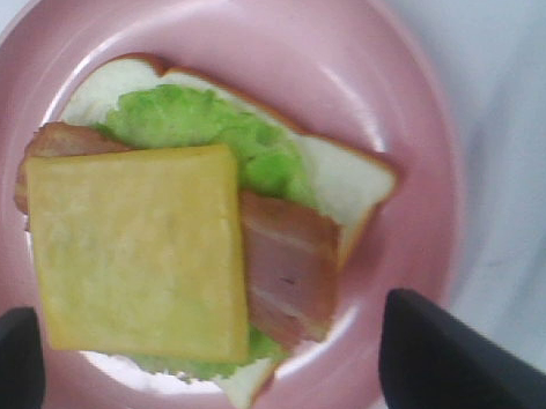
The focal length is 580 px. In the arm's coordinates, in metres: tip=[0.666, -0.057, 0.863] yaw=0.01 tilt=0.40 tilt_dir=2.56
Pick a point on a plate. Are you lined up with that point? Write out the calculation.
Plate: pixel (255, 12)
Going straight down, the gripper lands at: (276, 245)
Offset right in the picture ≈ -0.017 m
Offset up in the picture ≈ 0.085 m
Picture right, in the arm's axes = (cos(yaw), sin(yaw)) = (cos(0.01), sin(0.01)) = (1.000, 0.010)
Picture up, in the arm's axes = (-sin(yaw), cos(yaw)) = (-0.010, 1.000)
Move = offset right × picture right + offset up × picture up = -0.017 × (1.000, 0.010) + 0.085 × (-0.010, 1.000) = (-0.018, 0.085) m
Target = tip + move = (0.666, -0.057) + (-0.018, 0.085) = (0.648, 0.028) m
Distance to move = √((-0.018)² + 0.085²) = 0.087 m
Lined up (within 0.02 m)? 0.087 ≥ 0.02, so no
